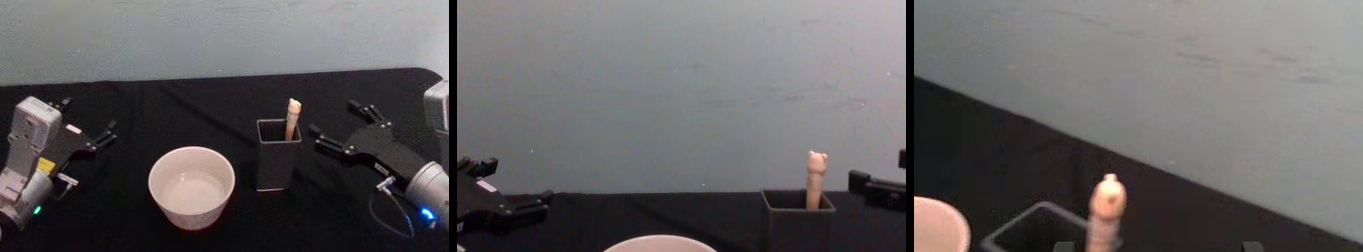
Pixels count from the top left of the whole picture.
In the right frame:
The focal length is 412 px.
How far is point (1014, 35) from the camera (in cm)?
61.9
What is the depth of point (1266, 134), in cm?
46.5
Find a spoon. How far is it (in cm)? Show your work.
Pixel: (1107, 219)
Edges: (1086, 228), (1120, 234)
Size in pixels = sqrt((1120 - 1086)^2 + (234 - 228)^2) = 35 px
Physical size: about 1.9 cm
Depth = focal length * physical size / size in pixels = 412 * 1.9 / 35 = 22.4 cm
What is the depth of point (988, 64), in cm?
67.1
